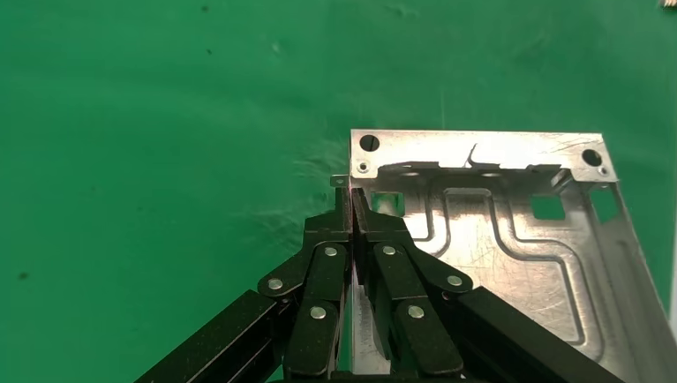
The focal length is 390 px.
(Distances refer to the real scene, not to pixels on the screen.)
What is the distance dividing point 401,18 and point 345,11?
0.033 m

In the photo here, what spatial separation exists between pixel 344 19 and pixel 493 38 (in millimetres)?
89

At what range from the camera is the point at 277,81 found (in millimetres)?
219

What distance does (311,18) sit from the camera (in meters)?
0.226

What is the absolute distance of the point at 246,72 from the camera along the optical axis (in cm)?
21.8

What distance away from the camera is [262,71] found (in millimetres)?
219

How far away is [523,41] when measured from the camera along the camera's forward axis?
230 mm

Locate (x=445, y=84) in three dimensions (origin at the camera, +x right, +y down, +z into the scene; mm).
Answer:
(62, -62, 224)

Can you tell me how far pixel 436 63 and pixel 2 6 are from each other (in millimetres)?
249

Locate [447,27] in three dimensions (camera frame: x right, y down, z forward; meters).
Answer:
(0.065, -0.097, 0.229)

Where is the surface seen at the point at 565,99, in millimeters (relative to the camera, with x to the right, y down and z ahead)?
(132, -54, 226)

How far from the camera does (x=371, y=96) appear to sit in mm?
221

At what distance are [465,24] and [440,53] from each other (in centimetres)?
2.5

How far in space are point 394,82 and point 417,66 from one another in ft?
0.057

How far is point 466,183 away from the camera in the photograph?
0.170 m

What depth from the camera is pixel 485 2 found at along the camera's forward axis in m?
0.233

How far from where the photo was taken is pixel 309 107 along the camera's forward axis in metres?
0.218
